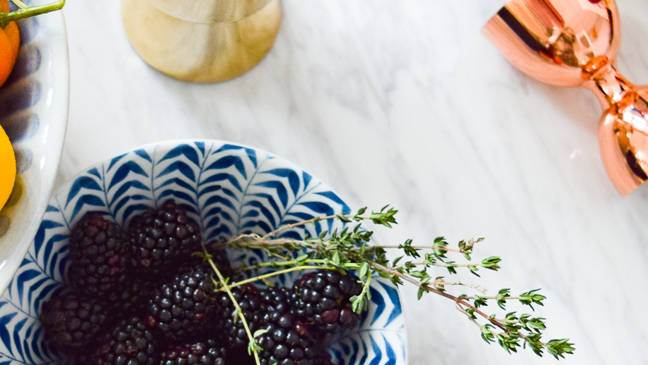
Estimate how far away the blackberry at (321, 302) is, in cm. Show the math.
Endpoints: (289, 292), (360, 292)
Actual span ≈ 3.7 cm
Span in the image = 360 - 289 = 71 px
Focal length ≈ 1090 px
Depth = focal length * actual span / span in the image = 1090 * 3.7 / 71 = 56.8 cm
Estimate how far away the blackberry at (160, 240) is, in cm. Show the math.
Endpoints: (132, 258), (198, 225)
Actual span ≈ 4.0 cm
Span in the image = sqrt((198 - 132)^2 + (258 - 225)^2) = 74 px
Depth = focal length * actual span / span in the image = 1090 * 4.0 / 74 = 58.9 cm
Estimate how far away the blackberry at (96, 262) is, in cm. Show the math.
Endpoints: (100, 213), (100, 299)
Actual span ≈ 4.6 cm
Span in the image = 299 - 213 = 86 px
Depth = focal length * actual span / span in the image = 1090 * 4.6 / 86 = 58.3 cm
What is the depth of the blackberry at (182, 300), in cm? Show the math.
Endpoints: (147, 324), (212, 273)
Actual span ≈ 4.3 cm
Span in the image = sqrt((212 - 147)^2 + (324 - 273)^2) = 83 px
Depth = focal length * actual span / span in the image = 1090 * 4.3 / 83 = 56.5 cm
